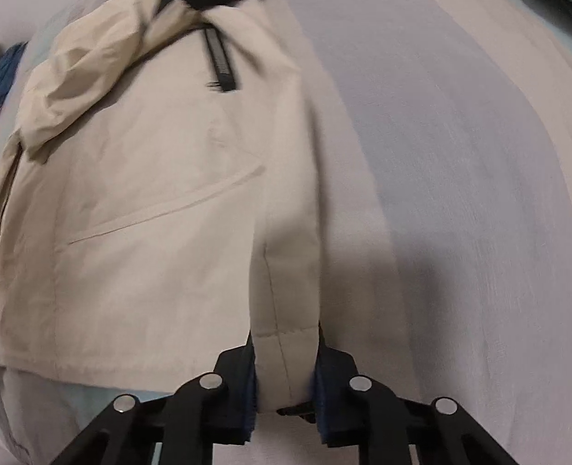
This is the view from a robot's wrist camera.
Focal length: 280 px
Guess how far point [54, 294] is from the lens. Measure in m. about 0.183m
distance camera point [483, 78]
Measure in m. about 0.197m
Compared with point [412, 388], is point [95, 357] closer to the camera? no
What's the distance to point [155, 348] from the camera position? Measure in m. about 0.149m
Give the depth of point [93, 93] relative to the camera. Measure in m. about 0.228m
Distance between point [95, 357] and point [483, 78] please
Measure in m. about 0.417m
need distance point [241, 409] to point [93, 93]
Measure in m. about 0.327m
